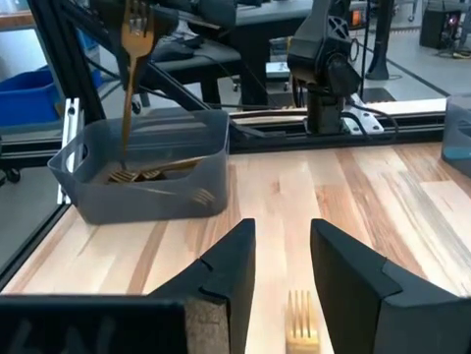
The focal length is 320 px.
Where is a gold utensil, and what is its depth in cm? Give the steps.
Pixel: (302, 327)
Edges: (286, 322), (317, 322)
Apparent span = 317 - 286 = 31 px
True span ≈ 2.5 cm
Distance = focal length × true span / apparent span = 320 × 2.5 / 31 = 25.8 cm
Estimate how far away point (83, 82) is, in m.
0.43
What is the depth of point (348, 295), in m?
0.07
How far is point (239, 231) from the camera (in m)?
0.09
